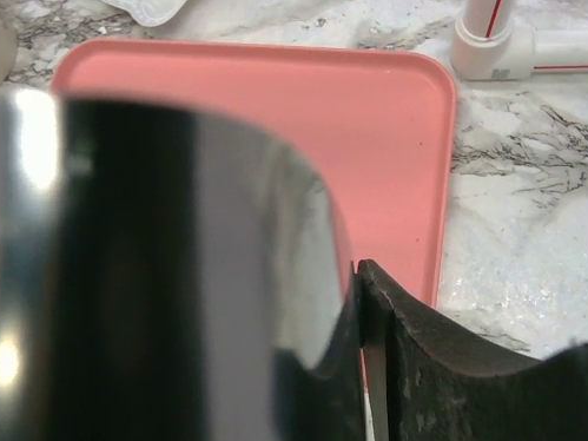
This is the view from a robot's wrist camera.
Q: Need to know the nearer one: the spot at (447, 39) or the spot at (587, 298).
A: the spot at (587, 298)
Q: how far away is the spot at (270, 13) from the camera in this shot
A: 35.6 centimeters
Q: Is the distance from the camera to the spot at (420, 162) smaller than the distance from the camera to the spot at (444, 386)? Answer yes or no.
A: no
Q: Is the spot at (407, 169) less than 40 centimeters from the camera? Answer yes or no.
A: yes
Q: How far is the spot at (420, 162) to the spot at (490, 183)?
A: 4.6 centimeters
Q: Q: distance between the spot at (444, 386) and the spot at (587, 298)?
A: 24.7 centimeters
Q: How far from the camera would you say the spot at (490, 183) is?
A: 29.1 centimeters
